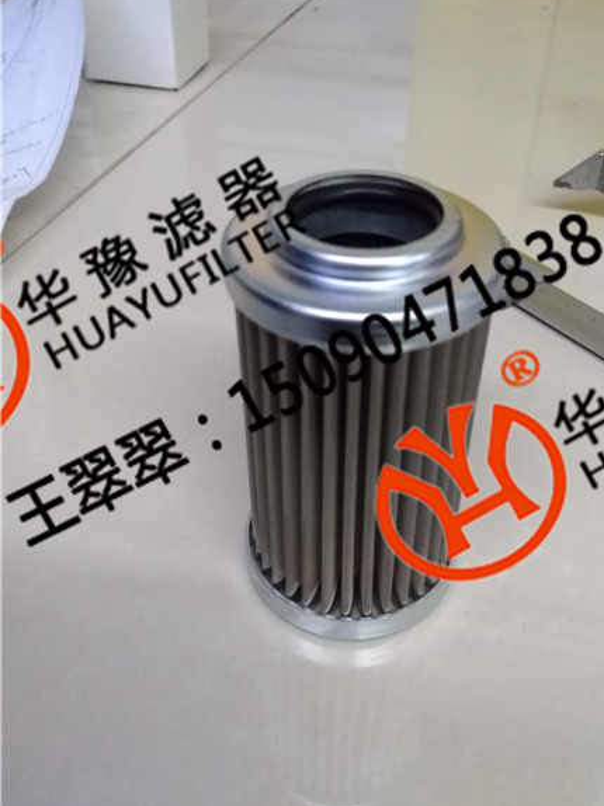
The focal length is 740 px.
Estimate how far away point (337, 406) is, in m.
0.12
